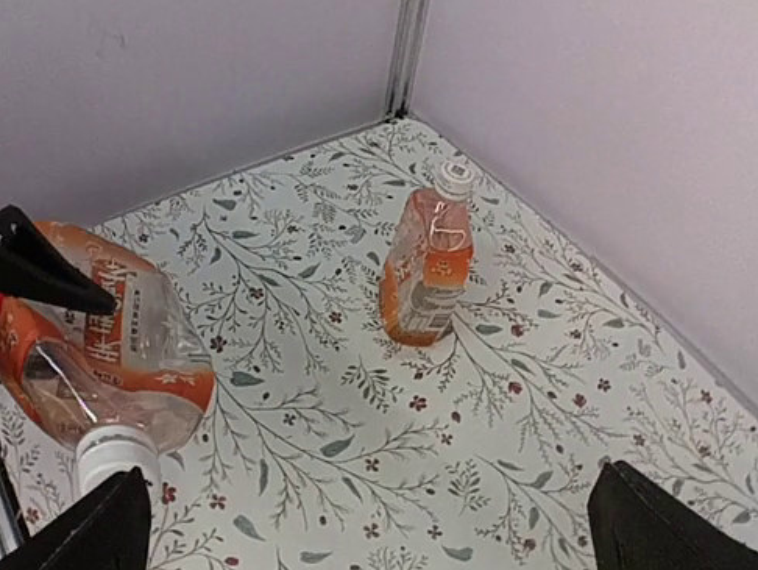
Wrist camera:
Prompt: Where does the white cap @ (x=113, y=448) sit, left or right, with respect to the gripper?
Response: left

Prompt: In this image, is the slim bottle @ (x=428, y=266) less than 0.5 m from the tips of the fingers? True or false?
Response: True

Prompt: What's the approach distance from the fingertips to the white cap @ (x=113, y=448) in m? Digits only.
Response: 0.050

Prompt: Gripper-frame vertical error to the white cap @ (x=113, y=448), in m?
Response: down 0.048

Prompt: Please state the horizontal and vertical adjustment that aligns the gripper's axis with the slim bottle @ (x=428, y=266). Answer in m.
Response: right 0.056; down 0.130

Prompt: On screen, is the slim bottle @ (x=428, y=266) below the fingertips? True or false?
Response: False

